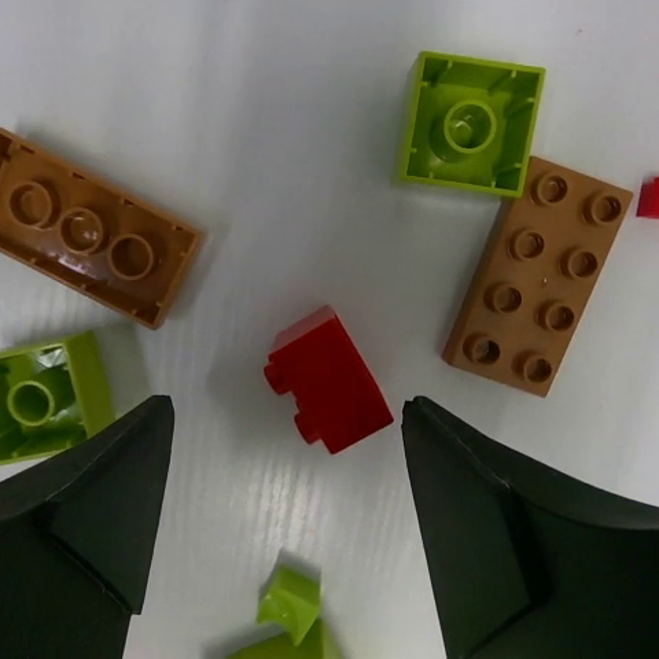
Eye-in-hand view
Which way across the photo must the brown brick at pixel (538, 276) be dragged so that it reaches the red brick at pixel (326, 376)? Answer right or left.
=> Left.
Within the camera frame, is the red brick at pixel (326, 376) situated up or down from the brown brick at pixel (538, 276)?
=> Down.
